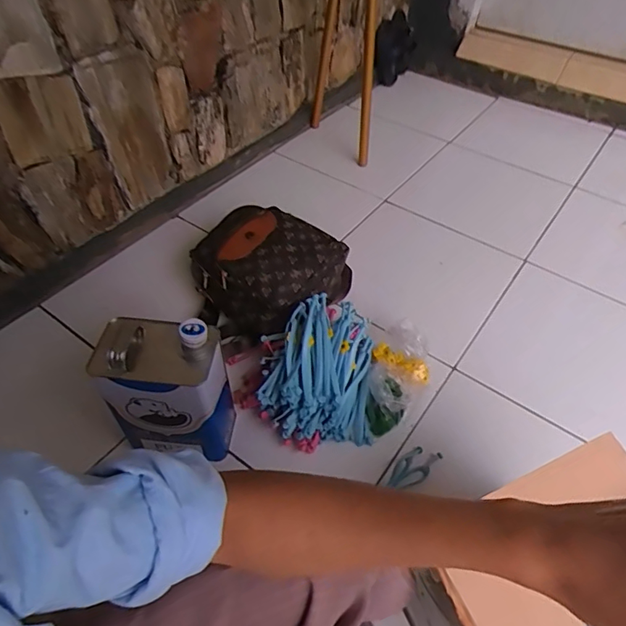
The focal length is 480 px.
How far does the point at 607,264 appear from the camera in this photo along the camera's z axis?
1283 millimetres

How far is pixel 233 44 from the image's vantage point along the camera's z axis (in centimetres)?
109.5

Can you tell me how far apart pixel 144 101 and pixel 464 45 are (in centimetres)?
117.9

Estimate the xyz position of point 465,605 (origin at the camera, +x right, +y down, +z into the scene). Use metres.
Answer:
(0.149, 0.286, 0.469)

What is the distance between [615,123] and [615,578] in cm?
167.4

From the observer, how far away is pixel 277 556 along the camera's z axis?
0.313 m

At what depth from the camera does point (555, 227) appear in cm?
122.7

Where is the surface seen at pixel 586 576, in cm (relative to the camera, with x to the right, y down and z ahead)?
(13.5, 13.0, 23.7)

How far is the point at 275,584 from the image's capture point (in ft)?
1.088

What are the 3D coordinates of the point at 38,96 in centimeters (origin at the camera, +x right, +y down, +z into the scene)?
(-46.7, -36.8, 81.6)

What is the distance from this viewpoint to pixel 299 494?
313 mm

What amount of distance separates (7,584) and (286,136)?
1.353 meters

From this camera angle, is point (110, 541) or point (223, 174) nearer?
point (110, 541)

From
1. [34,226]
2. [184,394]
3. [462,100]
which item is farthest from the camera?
[462,100]

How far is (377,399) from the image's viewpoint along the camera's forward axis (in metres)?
0.840

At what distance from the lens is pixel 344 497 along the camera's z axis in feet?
1.002

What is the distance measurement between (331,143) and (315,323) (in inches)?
32.27

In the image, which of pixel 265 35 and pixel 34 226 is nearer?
pixel 34 226

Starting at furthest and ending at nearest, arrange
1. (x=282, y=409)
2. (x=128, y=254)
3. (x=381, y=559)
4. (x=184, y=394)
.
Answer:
(x=128, y=254) > (x=282, y=409) > (x=184, y=394) > (x=381, y=559)

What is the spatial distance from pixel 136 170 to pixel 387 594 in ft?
3.109

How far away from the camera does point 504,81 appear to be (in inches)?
63.89

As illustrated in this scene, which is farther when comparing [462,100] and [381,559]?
[462,100]

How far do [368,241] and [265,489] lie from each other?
91.2 centimetres
